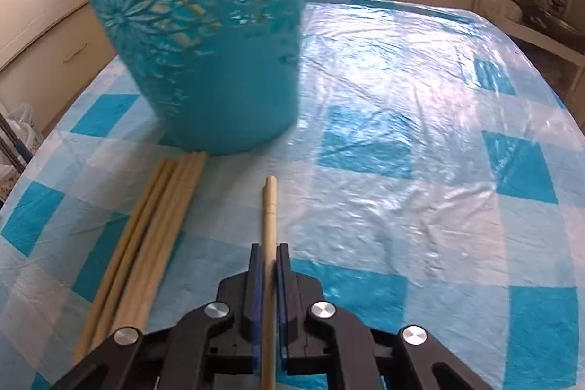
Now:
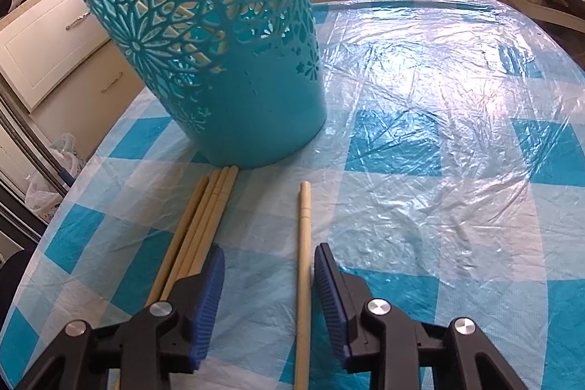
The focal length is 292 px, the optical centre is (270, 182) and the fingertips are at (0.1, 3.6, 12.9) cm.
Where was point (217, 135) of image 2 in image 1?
[188, 118]
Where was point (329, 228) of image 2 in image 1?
[300, 223]
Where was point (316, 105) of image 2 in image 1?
[291, 96]
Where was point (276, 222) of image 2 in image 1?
[247, 213]
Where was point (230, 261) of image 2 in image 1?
[198, 251]
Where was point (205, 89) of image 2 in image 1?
[185, 71]
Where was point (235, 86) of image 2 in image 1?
[216, 70]
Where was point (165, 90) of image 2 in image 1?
[142, 68]
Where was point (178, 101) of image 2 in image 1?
[154, 81]
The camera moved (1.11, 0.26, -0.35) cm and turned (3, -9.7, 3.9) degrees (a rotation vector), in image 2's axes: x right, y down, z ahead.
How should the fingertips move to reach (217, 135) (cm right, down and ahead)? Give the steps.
Match in image 1: (188, 118)
Lens distortion: too large to triangulate
Depth by eye: about 16.2 cm
Right of the camera = (x - centre x) * depth / focal length = (217 - 270) * 16.2 / 292 = -2.9 cm
Down from the camera = (y - centre y) * depth / focal length = (135 - 182) * 16.2 / 292 = -2.6 cm
From the fingertips = (right, down, depth) - fingertips = (-2.9, -2.6, 16.2) - (0.1, 3.6, 12.9) = (-3.0, -6.2, 3.3) cm
Between the fingers? no
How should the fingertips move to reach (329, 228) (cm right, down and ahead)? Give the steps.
Match in image 1: (300, 223)
Lens distortion: small
Corrected for the turn = (300, 223) rotated by (-3, 9.7, -3.9) degrees = (355, 236)
Shift in x = 355 - 329 = 26 px
Pixels from centre = 355 - 270 = 85 px
Depth = (focal length * move right - pixels from centre * move ahead) / shift = (292 * 1.11 - 85 * (-0.35)) / 26 = (324.12 - (-29.75)) / 26 = 353.87 / 26 = 13.6 cm
Right of the camera = (x - centre x) * depth / focal length = (329 - 270) * 13.6 / 292 = 2.7 cm
Down from the camera = (y - centre y) * depth / focal length = (228 - 182) * 13.6 / 292 = 2.1 cm
From the fingertips = (right, down, depth) - fingertips = (2.7, 2.1, 13.6) - (0.1, 3.6, 12.9) = (2.6, -1.5, 0.7) cm
Between the fingers? maybe
